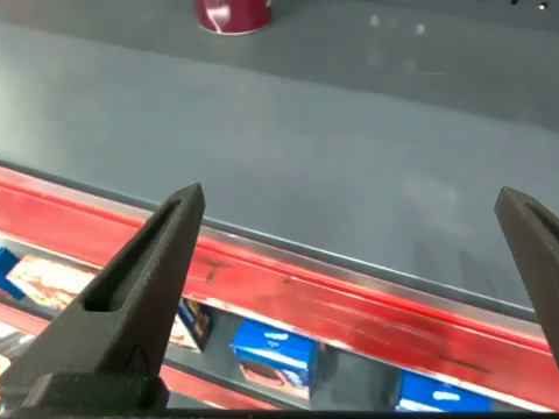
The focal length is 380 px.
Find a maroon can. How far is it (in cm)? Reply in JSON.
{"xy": [219, 22], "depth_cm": 35.1}
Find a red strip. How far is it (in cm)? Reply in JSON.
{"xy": [193, 388], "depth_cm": 54.1}
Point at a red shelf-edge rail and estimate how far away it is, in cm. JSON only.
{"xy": [494, 360], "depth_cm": 19.2}
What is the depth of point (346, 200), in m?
0.231
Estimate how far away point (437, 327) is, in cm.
19.9
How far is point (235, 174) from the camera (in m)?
0.243
